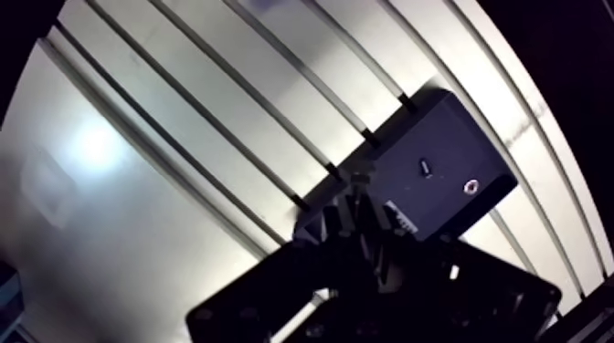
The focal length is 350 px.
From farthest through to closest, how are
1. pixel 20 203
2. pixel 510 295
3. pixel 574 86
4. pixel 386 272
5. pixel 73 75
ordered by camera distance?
pixel 20 203, pixel 73 75, pixel 574 86, pixel 386 272, pixel 510 295

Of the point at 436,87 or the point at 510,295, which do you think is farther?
the point at 436,87

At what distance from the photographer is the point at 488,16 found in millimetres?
278

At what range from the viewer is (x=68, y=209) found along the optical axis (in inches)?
15.61

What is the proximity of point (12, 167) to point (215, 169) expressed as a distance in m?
0.33

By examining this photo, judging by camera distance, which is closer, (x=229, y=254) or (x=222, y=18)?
(x=222, y=18)

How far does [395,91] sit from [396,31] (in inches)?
2.33

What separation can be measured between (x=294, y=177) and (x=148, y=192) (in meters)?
0.17

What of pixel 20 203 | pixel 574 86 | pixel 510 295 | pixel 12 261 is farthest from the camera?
pixel 12 261

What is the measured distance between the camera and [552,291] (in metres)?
0.09

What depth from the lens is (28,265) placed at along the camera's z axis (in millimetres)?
454

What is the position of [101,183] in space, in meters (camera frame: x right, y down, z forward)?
(-0.229, 0.010, 0.374)

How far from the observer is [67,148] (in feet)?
1.19

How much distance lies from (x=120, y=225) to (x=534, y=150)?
19.40 inches

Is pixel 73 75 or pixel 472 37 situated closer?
pixel 472 37

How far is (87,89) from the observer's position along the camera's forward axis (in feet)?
1.12

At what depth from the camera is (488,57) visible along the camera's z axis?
0.976ft

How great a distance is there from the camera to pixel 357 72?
0.31 meters

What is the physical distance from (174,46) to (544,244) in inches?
19.25

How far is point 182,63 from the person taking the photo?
0.33 m

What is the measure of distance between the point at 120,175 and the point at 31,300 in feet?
1.31

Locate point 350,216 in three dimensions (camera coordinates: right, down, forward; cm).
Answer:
(2.5, 1.8, 15.2)

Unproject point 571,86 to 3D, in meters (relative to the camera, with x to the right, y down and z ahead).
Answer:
(0.304, -0.098, 0.286)
